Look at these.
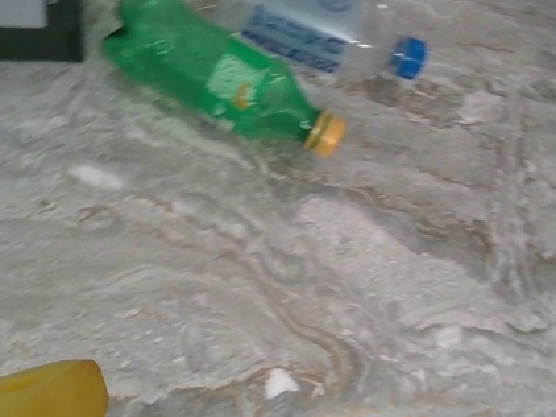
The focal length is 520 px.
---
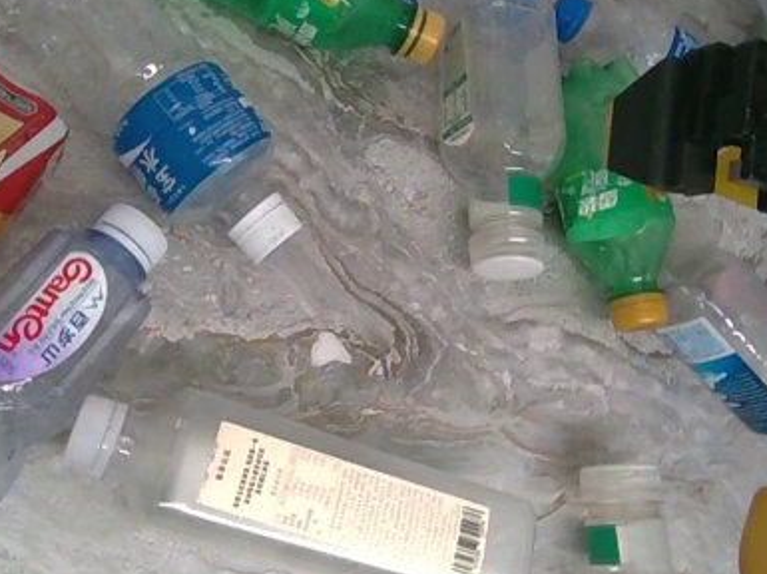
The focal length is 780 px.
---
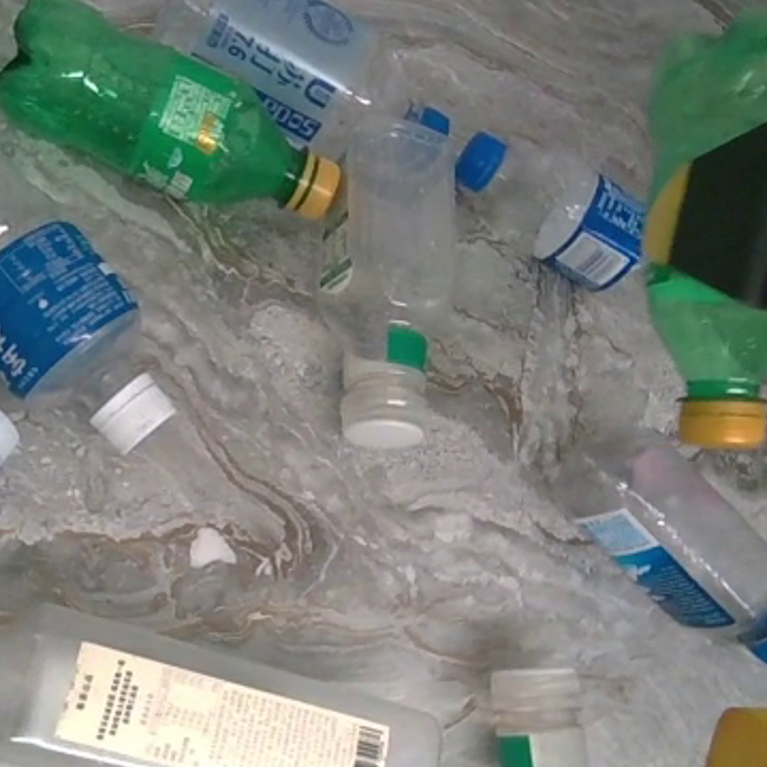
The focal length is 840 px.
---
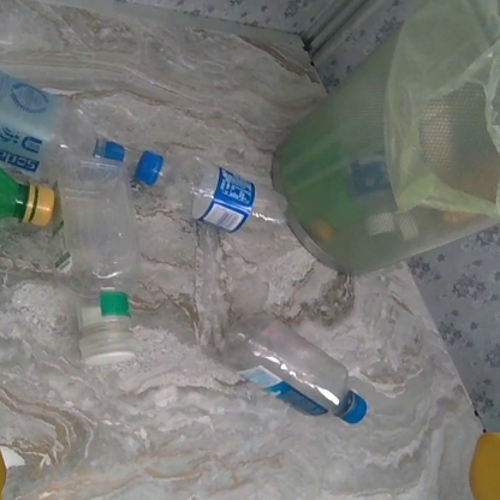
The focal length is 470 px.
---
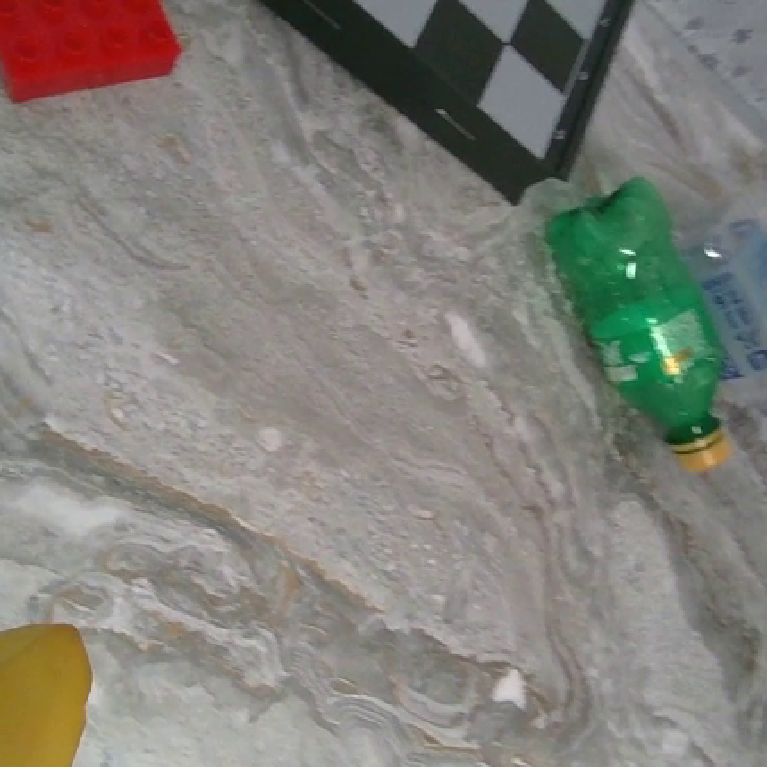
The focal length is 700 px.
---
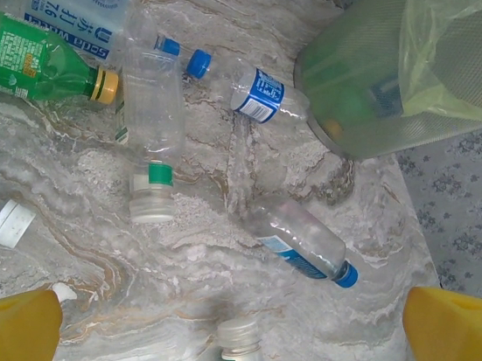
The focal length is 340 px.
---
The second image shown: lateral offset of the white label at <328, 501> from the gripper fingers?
Left: 0.7 cm.
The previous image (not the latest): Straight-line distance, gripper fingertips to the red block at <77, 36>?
About 26.6 cm.
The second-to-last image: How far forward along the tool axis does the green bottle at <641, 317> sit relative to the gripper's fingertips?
About 27.1 cm.
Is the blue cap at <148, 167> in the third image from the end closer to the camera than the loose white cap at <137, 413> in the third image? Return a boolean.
False
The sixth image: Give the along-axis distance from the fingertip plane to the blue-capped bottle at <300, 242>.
About 23.9 cm.
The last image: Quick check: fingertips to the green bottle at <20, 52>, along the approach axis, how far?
About 20.5 cm.
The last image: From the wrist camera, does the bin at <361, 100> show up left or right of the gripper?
Right.
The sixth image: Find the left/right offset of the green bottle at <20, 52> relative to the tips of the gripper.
Left: 16.0 cm.
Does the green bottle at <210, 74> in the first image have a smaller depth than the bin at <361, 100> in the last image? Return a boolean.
True
